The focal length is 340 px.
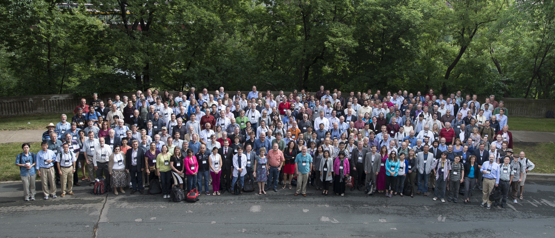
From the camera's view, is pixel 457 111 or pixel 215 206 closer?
pixel 215 206

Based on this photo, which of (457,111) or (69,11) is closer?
(457,111)

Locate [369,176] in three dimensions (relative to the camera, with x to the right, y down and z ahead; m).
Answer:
(2.59, 1.60, 9.56)

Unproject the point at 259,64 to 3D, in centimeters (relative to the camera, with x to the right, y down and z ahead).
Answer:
(-106, -311, 1961)

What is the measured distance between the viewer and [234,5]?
1969cm

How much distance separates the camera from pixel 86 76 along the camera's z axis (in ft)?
63.9

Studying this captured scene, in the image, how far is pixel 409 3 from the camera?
1593 cm

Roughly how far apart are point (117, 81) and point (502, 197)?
55.6 ft

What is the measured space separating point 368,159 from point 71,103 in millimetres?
15353

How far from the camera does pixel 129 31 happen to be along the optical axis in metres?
16.6

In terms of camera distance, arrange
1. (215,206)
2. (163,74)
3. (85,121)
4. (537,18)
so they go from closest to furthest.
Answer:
(215,206) < (85,121) < (537,18) < (163,74)

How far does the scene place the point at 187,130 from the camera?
10953 mm

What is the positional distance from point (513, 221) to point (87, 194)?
35.5 feet

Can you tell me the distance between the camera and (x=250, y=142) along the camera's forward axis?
10.3 m

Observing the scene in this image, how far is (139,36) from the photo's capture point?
16562mm

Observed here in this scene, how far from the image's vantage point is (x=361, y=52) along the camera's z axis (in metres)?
17.8

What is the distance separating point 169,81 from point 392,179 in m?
14.8

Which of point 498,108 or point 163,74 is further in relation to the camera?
point 163,74

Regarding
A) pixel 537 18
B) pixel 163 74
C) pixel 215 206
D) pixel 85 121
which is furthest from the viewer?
pixel 163 74

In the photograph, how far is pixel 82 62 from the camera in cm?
1736

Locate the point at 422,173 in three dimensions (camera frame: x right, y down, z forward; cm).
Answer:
(405, 152, 952)

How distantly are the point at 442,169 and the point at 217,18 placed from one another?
12.8 meters

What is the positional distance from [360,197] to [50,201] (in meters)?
8.11
